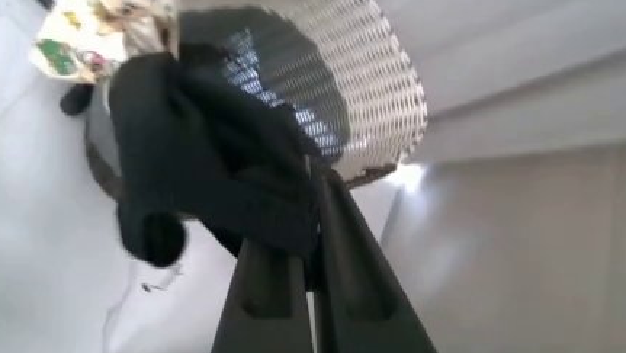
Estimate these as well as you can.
Q1. Which has more distance from the camera: point x=464, y=215 or point x=388, y=122?
A1. point x=464, y=215

Q2. Checking: how far is point x=548, y=83 from my camera right now? Roughly is fine.
A2. 105 cm

Q3. How far is point x=31, y=9 from me, looking through this camera? Roughly is fine.
A3. 80 cm

Q4. How much distance separates the camera from point x=358, y=128? Roughly is fine.
A4. 90 cm

Q5. Identify the one closer to the camera: point x=477, y=105 or point x=80, y=13.
A5. point x=80, y=13

Q6. Estimate the real-world distance between point x=464, y=215 and point x=31, y=9. Roughly is fine.
A6. 115 cm

